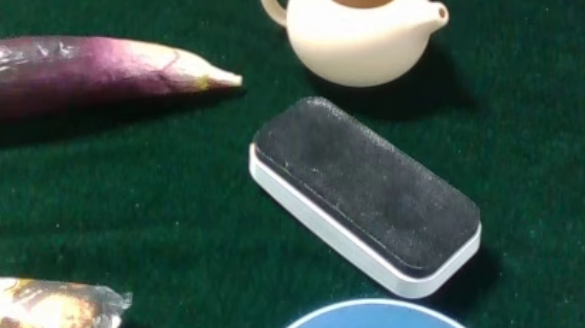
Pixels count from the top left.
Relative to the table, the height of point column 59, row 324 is 3.1 centimetres.
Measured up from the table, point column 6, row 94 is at 2.9 centimetres.
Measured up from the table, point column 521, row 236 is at 0.0 centimetres.
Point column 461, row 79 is 0.0 centimetres above the table.
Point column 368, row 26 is 5.7 centimetres above the table.
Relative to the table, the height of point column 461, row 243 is 2.8 centimetres.
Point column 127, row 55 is 3.4 centimetres above the table.
